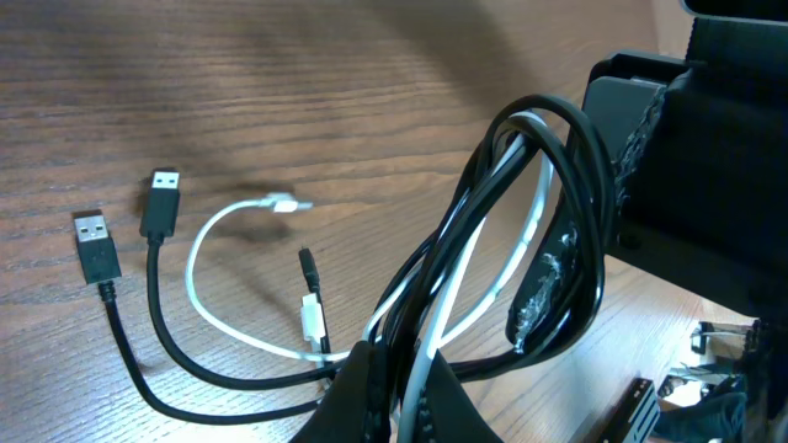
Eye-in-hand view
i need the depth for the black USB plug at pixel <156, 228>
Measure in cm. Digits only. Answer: 21.6
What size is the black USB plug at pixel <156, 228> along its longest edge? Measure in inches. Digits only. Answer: 1.5
